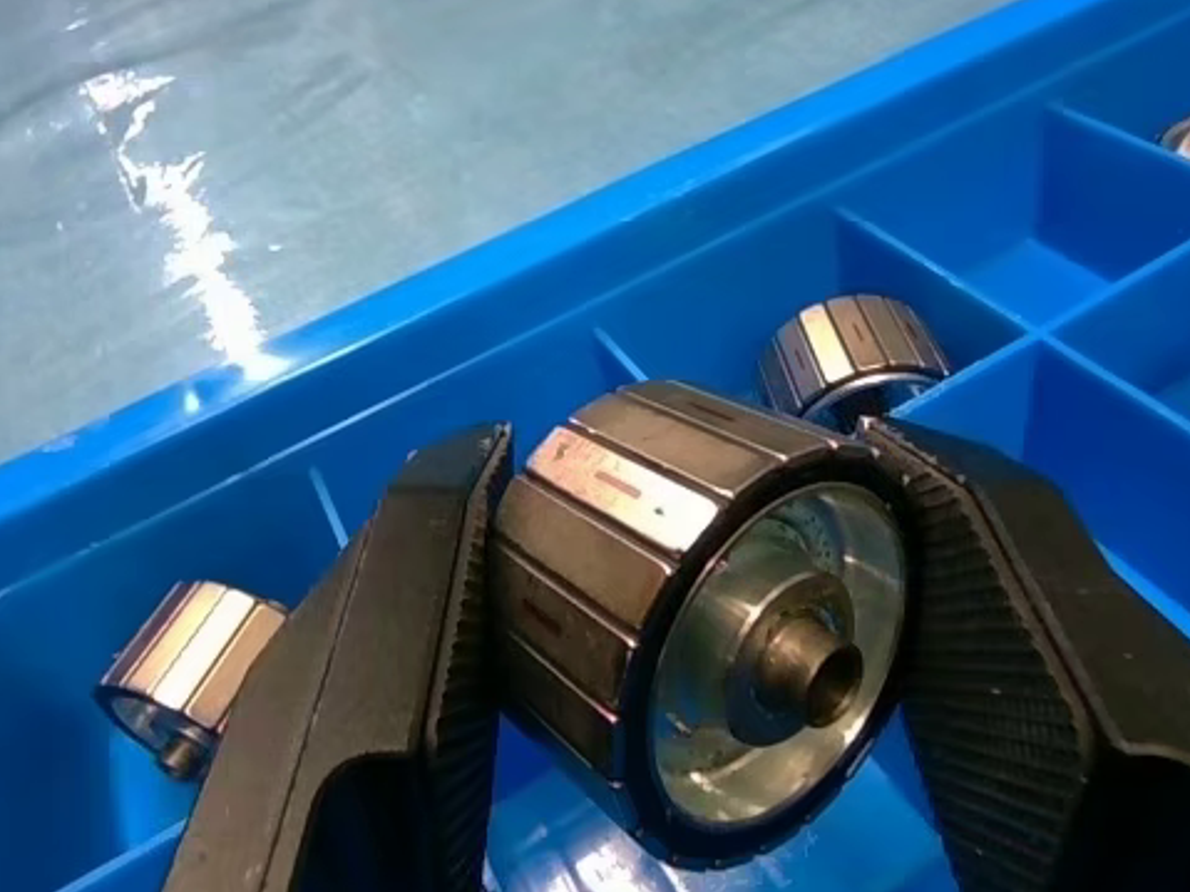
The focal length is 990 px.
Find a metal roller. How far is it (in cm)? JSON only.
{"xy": [699, 570], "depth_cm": 7.0}
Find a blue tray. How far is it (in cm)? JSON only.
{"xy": [987, 180], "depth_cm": 19.8}
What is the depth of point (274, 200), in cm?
32.1
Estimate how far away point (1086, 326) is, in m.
0.155
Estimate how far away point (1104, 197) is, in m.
0.195
